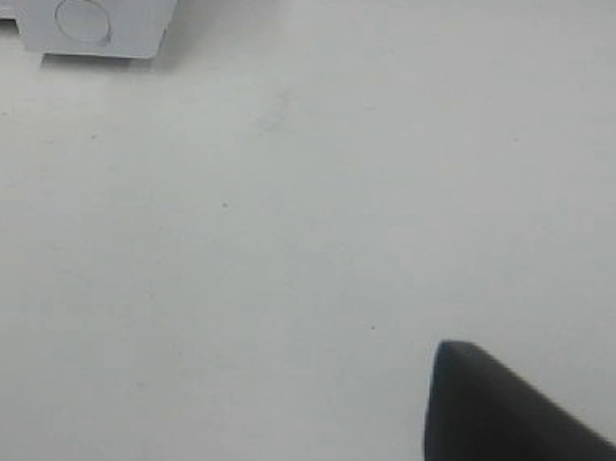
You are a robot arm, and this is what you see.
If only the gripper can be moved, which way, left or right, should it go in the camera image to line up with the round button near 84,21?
Left.
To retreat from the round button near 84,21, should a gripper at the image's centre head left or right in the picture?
Right.
